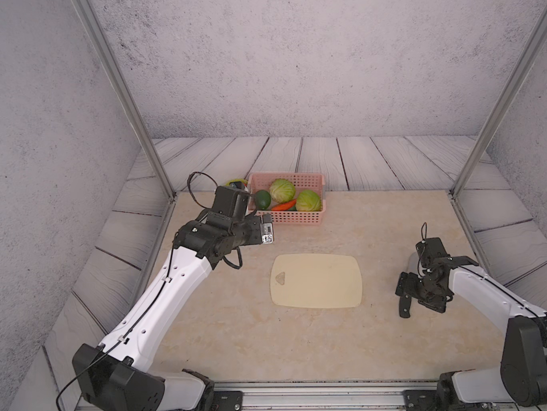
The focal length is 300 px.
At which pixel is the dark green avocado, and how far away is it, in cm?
(261, 198), 116.8 cm
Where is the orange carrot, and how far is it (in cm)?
(285, 206), 117.5 cm
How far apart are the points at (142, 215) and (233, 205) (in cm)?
66.2
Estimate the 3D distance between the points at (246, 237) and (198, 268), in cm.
18.4
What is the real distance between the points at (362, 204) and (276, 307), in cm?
53.7
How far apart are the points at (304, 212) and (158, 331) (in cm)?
70.5
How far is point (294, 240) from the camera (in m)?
1.087
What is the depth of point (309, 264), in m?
1.013
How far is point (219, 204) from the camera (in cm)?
56.9
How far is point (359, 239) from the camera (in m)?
1.094
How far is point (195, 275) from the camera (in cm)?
48.2
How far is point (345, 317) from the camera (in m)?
0.899
